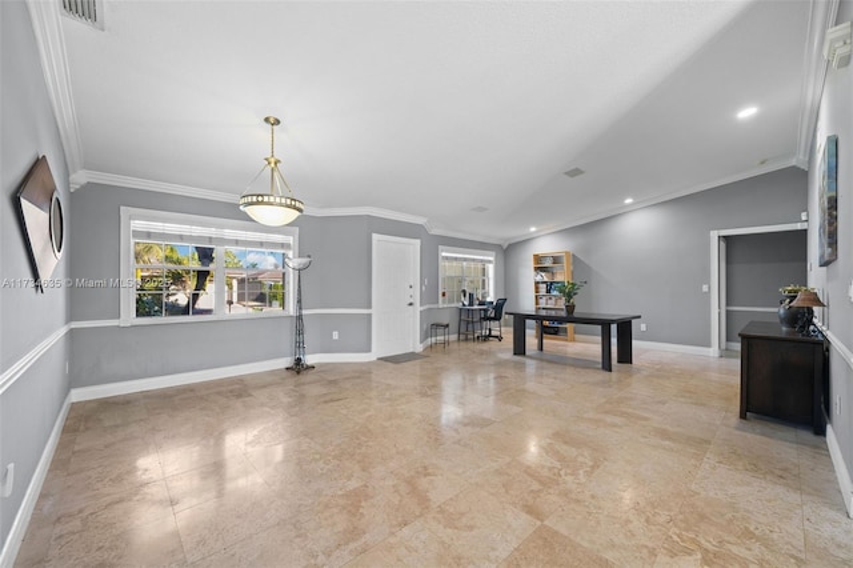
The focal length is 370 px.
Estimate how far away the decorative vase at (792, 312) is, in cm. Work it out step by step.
Edges: (793, 295), (793, 329)
True size: about 32.1 cm
Size in pixels = 329 - 295 = 34 px
Depth = focal length * true size / size in pixels = 370 * 32.1 / 34 = 349.3 cm
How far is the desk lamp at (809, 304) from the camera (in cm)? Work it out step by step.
Edges: (819, 296), (797, 328)
True size: about 30.4 cm
Size in pixels = sqrt((819 - 797)^2 + (328 - 296)^2) = 39 px
Depth = focal length * true size / size in pixels = 370 * 30.4 / 39 = 288.4 cm
